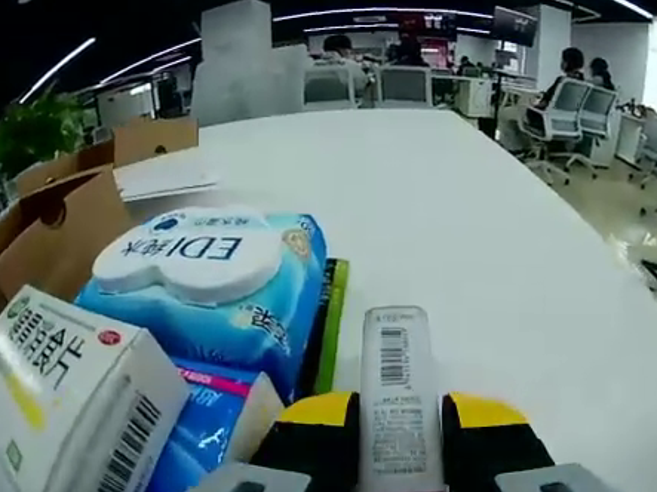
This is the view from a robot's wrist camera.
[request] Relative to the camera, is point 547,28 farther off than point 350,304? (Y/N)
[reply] Y.
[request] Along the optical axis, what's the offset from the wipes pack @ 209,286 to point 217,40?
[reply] ~4425 mm.
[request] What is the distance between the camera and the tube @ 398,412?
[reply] ~91 mm.
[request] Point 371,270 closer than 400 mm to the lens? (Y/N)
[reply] Y.
